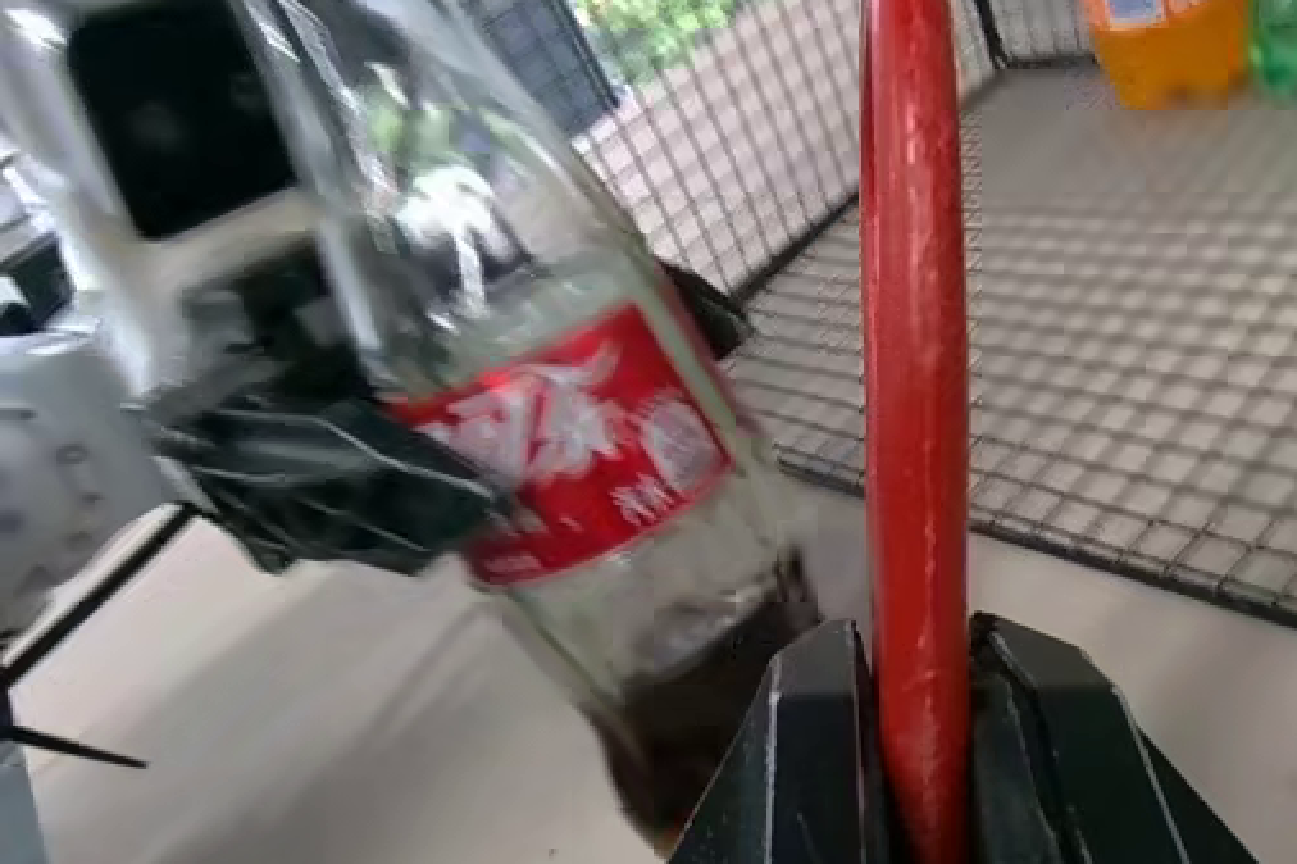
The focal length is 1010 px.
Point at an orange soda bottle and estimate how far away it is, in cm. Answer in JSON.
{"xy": [1167, 8], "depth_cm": 33.1}
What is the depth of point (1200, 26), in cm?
33.6
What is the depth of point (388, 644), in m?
0.348
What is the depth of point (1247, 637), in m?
0.208
